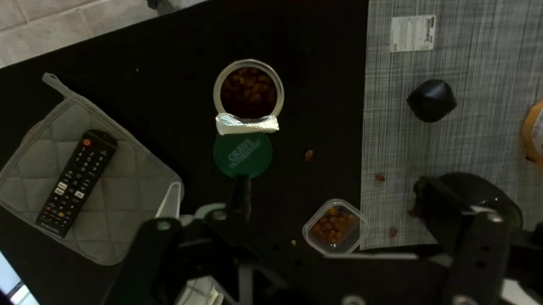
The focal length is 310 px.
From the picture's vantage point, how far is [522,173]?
0.509 meters

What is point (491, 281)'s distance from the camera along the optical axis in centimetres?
7.7

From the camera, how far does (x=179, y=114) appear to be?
0.445 m

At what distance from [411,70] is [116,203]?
47.2 cm

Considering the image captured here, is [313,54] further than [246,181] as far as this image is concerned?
Yes

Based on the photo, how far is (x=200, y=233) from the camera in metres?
0.113

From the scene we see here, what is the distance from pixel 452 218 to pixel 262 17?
36.2 centimetres

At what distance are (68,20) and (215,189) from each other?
101.9 cm

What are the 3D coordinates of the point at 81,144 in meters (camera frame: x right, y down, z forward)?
(-0.254, -0.013, 0.411)

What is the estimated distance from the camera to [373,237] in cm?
53.3

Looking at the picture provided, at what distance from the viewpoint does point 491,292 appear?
7.2cm

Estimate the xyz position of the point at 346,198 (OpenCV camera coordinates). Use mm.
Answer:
(118, 73, 506)

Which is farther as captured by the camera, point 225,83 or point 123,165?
point 123,165

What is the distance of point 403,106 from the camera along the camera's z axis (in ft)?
1.511

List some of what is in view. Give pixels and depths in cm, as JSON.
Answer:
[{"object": "table", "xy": [327, 106], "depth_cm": 45.3}, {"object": "foil", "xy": [247, 124], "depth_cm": 37.3}]

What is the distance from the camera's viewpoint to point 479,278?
0.078 m

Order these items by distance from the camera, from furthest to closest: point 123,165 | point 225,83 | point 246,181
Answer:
point 123,165 > point 225,83 > point 246,181

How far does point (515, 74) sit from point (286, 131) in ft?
1.128
